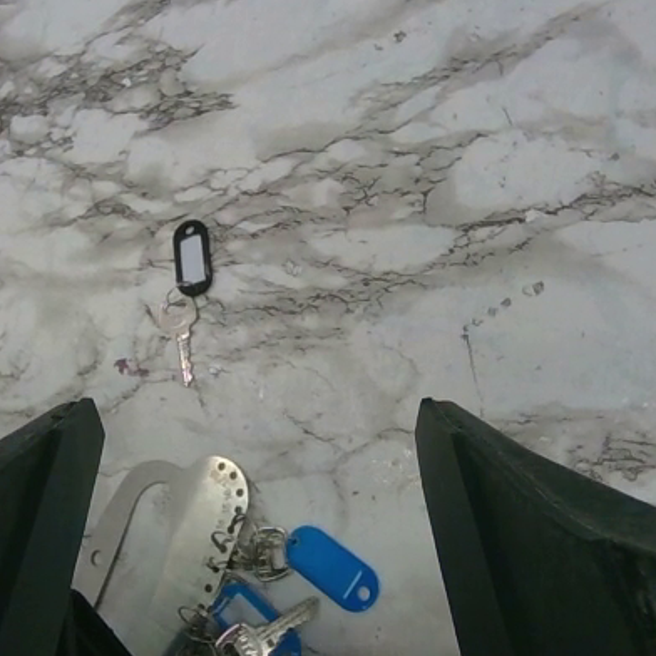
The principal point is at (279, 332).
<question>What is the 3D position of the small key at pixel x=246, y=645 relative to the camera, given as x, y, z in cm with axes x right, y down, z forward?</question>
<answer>(-1.5, 14.7, 30.8)</answer>
